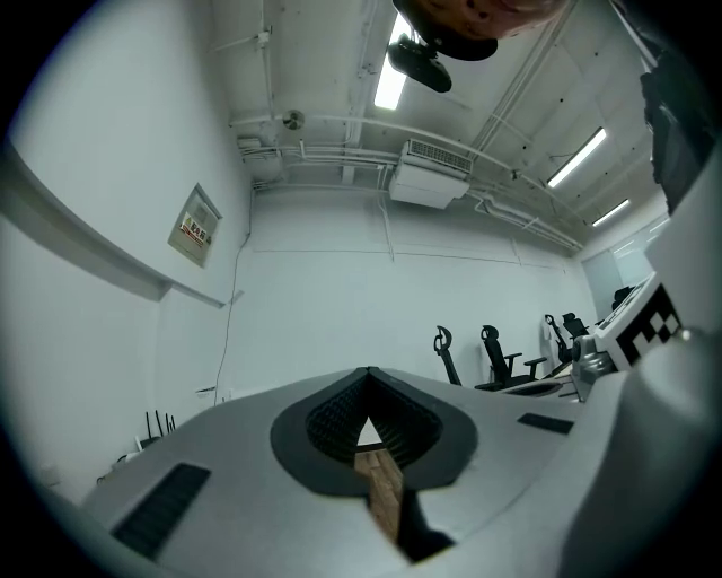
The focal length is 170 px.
[request] Okay, how far behind pixel (x=207, y=282) does pixel (x=474, y=368) sit? Measure in metres.
[reply] about 0.6m
[request] From where this photo was taken, how far away is pixel (x=403, y=298)? Measure in metres.
[reply] about 1.8m
[request] Where along the depth axis is pixel (x=364, y=350), counting from the camera? Measure in metres.
[reply] about 1.5m
[request] How far is pixel (x=421, y=241) from where the picture was taken? Measure in metres.
[reply] about 2.1m
[request] Estimate the camera's range to pixel (x=473, y=229). Measure in metres.
[reply] about 2.3m
[request] From this vantage point, how far off is pixel (x=493, y=283)? Measure in metres.
[reply] about 2.1m
[request] What's the as-the-crow-flies distance from pixel (x=474, y=368) to pixel (x=473, y=229)? Measure in metres.
[reply] about 2.0m
